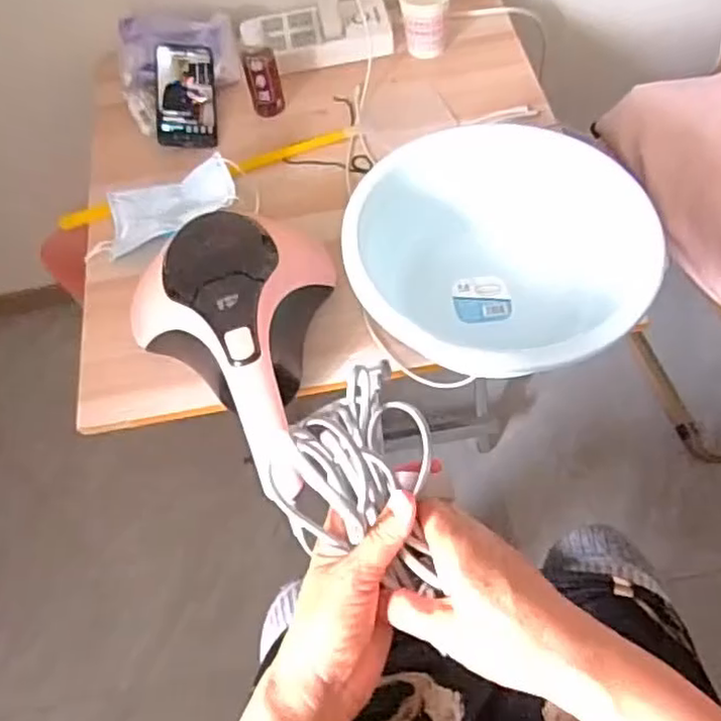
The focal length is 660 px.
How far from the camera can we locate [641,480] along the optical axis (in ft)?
3.920

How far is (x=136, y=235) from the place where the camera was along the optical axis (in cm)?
78.4

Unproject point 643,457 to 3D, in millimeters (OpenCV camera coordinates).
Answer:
(512, 176, 1199)

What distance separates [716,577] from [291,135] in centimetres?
100.8

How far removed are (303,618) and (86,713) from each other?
0.962m

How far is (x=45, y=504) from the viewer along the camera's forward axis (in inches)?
50.93

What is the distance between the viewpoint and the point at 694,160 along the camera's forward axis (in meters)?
0.869

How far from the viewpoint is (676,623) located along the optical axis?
0.575m

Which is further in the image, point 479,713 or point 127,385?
point 127,385

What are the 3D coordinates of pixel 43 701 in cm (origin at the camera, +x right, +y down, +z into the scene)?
(-53.7, 57.8, 112.5)

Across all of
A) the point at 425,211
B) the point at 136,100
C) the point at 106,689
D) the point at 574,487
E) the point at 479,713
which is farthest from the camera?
the point at 574,487

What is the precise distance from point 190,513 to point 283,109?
28.77 inches

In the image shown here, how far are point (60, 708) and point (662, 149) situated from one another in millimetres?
1285

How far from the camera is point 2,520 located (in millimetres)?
1292

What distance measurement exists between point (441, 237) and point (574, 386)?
0.669 m

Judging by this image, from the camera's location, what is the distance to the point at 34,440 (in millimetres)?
1356

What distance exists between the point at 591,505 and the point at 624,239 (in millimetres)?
734

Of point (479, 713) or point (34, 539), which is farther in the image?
point (34, 539)

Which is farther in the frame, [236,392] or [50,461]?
[50,461]

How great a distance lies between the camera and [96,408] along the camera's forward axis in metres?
0.709

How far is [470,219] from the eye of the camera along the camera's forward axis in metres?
0.707

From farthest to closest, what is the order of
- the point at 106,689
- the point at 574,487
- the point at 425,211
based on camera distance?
the point at 574,487, the point at 106,689, the point at 425,211

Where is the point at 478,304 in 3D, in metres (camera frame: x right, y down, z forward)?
(0.126, -0.060, 0.710)
